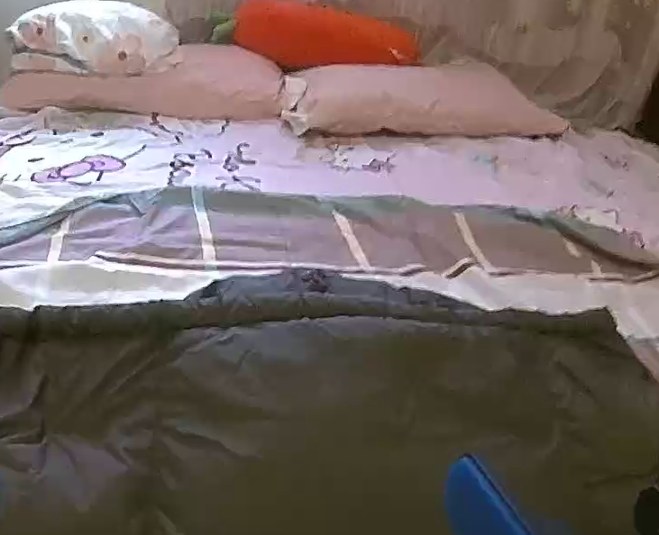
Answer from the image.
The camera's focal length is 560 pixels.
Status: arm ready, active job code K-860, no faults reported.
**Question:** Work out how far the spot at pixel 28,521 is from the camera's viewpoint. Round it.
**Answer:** ~26 centimeters.

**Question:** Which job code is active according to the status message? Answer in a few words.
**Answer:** Job code K-860

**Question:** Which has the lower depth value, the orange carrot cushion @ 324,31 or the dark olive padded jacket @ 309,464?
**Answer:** The dark olive padded jacket.

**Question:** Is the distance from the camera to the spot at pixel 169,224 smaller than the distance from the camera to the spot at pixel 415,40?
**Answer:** Yes.

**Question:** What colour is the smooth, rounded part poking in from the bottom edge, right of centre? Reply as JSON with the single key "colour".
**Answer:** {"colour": "blue"}

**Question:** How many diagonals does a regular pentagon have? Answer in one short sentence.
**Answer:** A regular pentagon has five diagonals.

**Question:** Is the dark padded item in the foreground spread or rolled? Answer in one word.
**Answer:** Spread

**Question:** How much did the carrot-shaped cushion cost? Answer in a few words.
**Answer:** Can't tell from the photo

